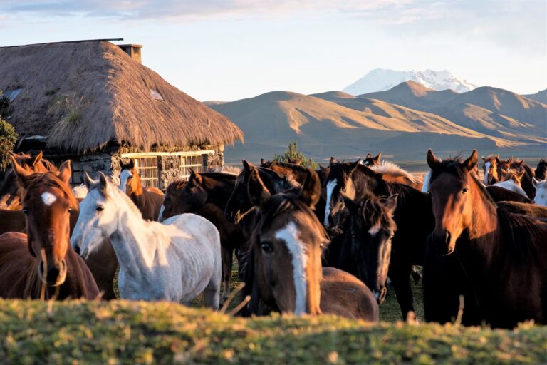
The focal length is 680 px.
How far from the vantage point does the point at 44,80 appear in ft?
86.6

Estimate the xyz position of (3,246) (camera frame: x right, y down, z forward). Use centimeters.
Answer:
(-260, 61, 654)

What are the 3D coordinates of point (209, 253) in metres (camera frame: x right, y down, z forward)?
(-0.74, 0.82, 7.87)

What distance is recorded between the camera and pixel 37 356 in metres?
2.88

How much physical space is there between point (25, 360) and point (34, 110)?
76.2 ft

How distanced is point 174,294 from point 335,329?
3.76 metres

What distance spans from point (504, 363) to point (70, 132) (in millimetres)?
21072

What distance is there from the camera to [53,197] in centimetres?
508

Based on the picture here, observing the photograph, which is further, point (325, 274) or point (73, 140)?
point (73, 140)

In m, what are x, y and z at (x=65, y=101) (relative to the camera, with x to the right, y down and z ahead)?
(-7.51, -2.91, 24.45)

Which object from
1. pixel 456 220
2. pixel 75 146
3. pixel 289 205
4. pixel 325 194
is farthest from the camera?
pixel 75 146

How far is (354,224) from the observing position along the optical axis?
6441 mm

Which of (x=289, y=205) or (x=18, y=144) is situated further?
(x=18, y=144)

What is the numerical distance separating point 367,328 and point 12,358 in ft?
5.07

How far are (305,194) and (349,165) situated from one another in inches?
169

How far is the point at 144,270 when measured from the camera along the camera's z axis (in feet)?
20.8

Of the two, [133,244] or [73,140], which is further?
[73,140]

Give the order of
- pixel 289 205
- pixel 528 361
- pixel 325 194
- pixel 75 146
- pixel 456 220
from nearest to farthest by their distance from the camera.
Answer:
pixel 528 361
pixel 289 205
pixel 456 220
pixel 325 194
pixel 75 146

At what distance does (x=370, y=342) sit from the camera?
2889 millimetres

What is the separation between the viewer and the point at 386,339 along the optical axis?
2914 mm

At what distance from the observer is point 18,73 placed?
89.2 ft

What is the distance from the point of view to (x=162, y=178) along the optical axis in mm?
23781

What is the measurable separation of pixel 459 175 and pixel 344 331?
3156mm
